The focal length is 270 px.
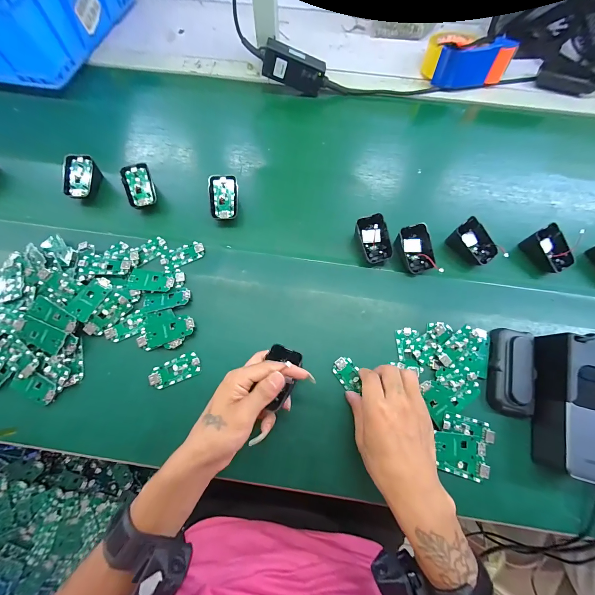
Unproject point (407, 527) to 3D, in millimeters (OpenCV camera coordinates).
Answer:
(99, 207, 246)

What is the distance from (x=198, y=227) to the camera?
0.446 meters

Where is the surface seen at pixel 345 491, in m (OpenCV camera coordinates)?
(0.056, 0.228, 0.321)

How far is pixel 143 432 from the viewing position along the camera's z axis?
1.097ft

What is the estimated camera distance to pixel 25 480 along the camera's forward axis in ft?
1.971

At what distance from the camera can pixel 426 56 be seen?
1.870ft

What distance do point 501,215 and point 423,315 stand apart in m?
0.246

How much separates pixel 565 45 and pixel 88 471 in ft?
4.731

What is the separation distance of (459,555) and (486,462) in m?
0.123

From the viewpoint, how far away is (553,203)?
18.47 inches

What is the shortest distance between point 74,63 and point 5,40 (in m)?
0.103

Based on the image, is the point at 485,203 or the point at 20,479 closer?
the point at 485,203

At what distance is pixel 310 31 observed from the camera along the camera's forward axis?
0.651m

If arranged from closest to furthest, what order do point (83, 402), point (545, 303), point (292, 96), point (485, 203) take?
point (83, 402) → point (545, 303) → point (485, 203) → point (292, 96)

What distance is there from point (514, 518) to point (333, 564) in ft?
0.740

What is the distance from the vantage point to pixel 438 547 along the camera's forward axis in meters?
0.241

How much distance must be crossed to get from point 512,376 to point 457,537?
194mm

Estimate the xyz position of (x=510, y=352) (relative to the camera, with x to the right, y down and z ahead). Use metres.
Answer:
(0.272, 0.070, 0.350)

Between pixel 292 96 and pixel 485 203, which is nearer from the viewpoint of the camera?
pixel 485 203

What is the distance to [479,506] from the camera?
320mm

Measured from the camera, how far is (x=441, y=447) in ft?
1.068

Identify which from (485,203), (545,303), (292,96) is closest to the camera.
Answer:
(545,303)

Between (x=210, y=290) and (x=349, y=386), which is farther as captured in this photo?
(x=210, y=290)
